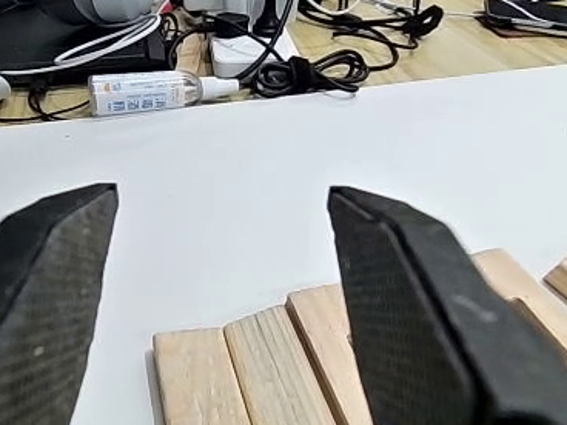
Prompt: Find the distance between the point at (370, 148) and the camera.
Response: Close to 399 millimeters.

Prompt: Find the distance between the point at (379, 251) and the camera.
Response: Close to 78 millimeters.

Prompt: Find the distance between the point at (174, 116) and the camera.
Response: Close to 403 millimeters.

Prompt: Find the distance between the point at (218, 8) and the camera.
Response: Close to 526 millimeters.

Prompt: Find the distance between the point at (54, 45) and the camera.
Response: Close to 442 millimeters.

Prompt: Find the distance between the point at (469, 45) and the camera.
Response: Close to 587 millimeters.

